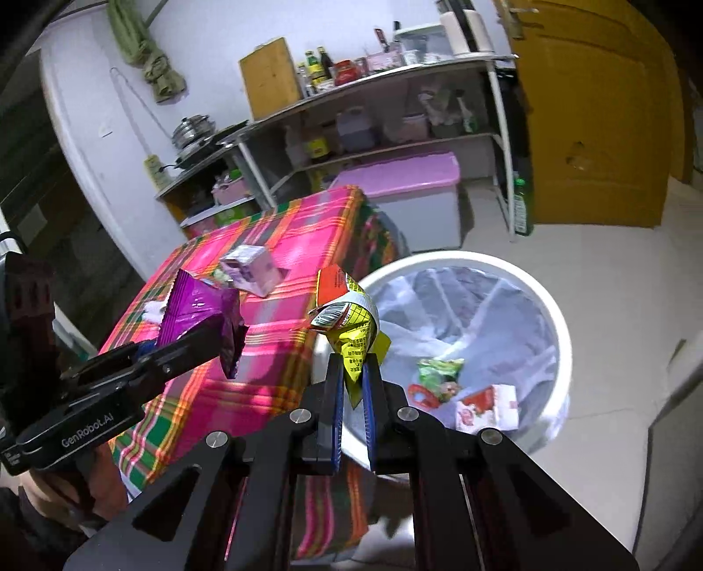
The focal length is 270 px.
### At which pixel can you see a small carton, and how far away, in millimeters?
(488, 409), 234 millimeters

